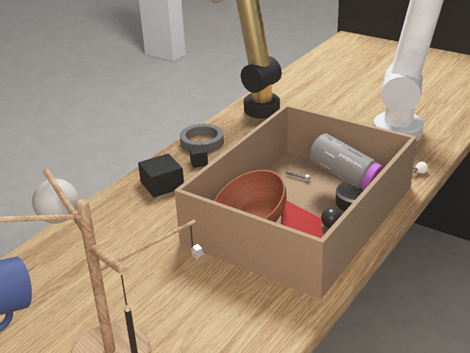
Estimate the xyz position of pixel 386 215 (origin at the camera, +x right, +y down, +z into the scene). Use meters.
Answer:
(0.296, 0.077, 1.343)

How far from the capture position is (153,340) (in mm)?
1091

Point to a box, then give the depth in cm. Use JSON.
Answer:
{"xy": [161, 174], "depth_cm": 142.1}

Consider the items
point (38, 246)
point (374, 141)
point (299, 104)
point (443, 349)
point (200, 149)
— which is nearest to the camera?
point (38, 246)

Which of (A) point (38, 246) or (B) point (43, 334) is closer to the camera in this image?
(B) point (43, 334)

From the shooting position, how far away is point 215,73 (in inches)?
140.41

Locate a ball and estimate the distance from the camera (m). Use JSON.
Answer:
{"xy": [52, 201], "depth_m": 0.988}

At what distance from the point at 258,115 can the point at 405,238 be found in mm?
883

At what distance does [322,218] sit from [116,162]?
1.677 meters

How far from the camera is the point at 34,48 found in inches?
156.34

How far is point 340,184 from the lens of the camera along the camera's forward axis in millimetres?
1383

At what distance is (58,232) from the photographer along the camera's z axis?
53.04 inches

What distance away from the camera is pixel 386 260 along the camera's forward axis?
7.343 ft

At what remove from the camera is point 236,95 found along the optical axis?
10.956ft

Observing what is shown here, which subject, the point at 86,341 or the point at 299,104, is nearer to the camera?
the point at 86,341

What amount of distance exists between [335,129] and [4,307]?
0.825 metres

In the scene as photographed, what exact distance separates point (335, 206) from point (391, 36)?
3.078ft

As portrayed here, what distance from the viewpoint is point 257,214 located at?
1301mm

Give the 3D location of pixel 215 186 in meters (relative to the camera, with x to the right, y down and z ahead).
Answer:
(-0.038, 0.019, 1.341)
